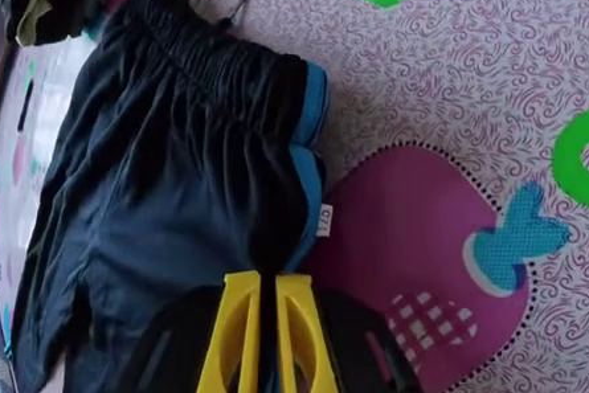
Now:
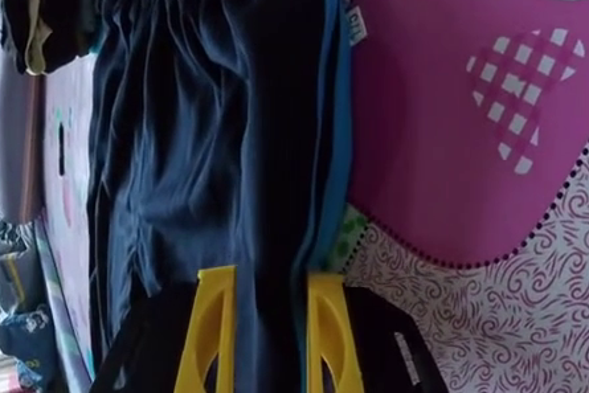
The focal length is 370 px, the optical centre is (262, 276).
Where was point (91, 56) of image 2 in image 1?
[83, 42]
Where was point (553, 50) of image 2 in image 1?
[455, 321]
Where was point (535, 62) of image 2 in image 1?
[439, 323]
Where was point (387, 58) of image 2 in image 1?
[339, 257]
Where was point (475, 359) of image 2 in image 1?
out of view
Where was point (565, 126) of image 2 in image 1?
[437, 372]
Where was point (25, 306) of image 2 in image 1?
out of view
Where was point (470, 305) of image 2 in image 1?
out of view
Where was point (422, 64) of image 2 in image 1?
[364, 278]
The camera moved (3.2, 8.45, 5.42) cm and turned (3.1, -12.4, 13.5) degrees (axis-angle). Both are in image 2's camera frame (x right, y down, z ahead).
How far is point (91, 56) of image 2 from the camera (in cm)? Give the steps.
Match in image 1: (83, 42)
Lens distortion: too large to triangulate
Estimated depth ≈ 57.0 cm
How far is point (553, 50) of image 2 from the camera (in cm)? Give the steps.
Match in image 1: (455, 321)
Lens distortion: too large to triangulate
Estimated depth ≈ 9.2 cm
